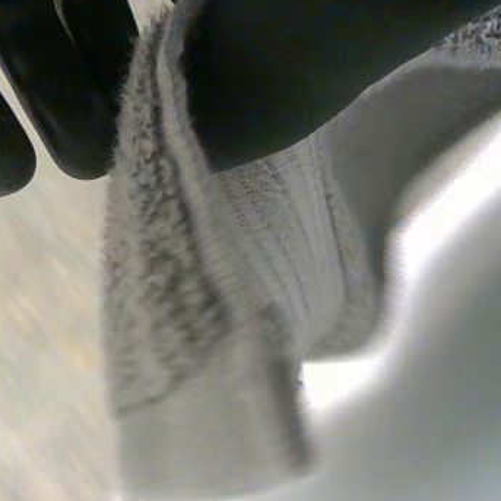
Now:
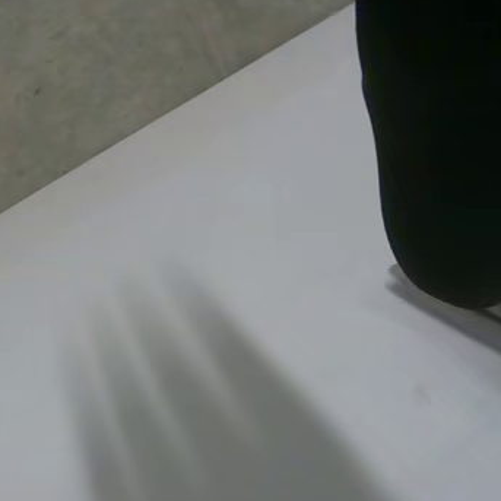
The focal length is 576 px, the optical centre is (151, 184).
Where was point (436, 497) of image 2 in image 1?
out of view
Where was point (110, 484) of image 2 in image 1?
out of view
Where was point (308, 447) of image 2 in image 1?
out of view
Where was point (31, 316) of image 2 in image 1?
out of view
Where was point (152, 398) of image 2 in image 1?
out of view
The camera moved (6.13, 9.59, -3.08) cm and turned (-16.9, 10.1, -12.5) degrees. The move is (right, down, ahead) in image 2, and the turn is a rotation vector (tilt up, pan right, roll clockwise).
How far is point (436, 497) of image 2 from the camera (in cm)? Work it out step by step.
Same point in image 1: out of view, so can't triangulate
Depth by eye ≈ 18.1 cm
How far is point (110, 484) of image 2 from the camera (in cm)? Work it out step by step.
Same point in image 1: out of view, so can't triangulate
Depth by eye ≈ 24.7 cm
